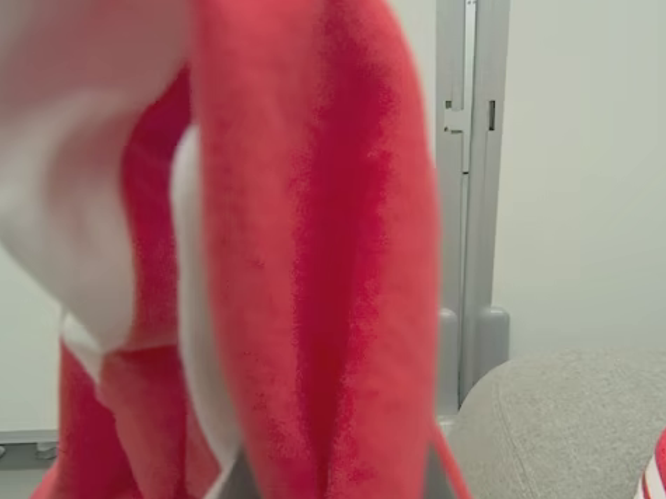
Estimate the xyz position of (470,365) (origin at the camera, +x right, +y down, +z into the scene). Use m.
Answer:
(0.180, 0.153, 0.901)

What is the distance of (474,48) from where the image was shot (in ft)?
2.61

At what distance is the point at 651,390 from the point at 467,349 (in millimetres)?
440

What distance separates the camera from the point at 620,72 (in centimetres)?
80.3

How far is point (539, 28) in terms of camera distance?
0.79 m

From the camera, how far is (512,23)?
78.8 cm

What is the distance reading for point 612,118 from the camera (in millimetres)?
819

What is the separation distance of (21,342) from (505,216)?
25.74 inches

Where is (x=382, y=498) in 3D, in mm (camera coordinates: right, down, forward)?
(4, 23, 61)

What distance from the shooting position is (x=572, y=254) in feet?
2.86

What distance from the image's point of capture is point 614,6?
782 millimetres

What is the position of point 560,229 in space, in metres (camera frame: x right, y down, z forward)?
(0.280, -0.024, 0.860)

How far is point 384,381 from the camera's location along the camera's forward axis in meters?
0.07

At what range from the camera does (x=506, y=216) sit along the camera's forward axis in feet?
2.81
